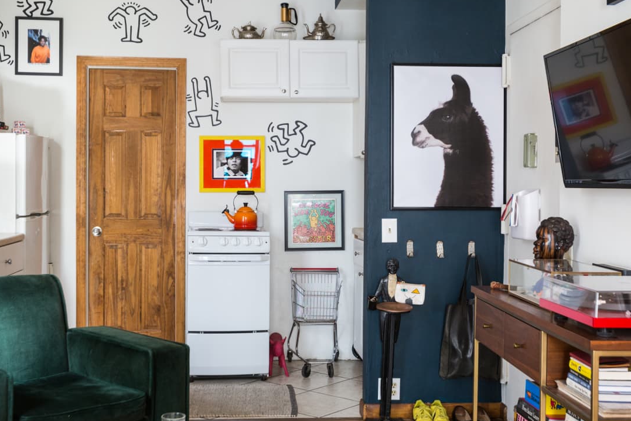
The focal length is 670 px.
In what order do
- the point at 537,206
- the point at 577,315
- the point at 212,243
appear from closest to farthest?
the point at 577,315 → the point at 537,206 → the point at 212,243

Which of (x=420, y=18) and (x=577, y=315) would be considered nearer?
(x=577, y=315)

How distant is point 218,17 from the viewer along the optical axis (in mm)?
5068

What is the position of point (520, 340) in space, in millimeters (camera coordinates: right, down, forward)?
(756, 478, 2502)

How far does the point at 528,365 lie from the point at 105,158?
365 centimetres

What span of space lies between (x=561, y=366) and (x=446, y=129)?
193 centimetres

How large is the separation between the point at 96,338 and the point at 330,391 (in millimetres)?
1929

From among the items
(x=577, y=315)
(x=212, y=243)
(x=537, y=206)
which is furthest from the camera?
(x=212, y=243)

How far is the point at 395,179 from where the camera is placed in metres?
3.92

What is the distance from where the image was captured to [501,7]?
3.97 m

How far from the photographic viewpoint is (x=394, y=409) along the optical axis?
13.0 ft

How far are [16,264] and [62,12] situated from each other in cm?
195

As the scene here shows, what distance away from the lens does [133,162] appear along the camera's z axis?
5.07 meters

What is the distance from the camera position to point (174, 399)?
9.42 ft

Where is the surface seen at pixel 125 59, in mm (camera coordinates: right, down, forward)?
(-1423, -1131, 4981)

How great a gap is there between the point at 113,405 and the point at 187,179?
2.62 meters

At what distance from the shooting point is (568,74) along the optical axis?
8.55ft

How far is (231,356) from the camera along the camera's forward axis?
4.62 meters

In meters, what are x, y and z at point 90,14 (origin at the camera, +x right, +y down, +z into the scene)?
(-1.68, -1.46, 4.95)

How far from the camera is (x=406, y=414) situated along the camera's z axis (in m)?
3.97

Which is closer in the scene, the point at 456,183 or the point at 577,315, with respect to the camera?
the point at 577,315

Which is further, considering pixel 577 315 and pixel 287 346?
pixel 287 346

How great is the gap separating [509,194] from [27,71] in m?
3.53
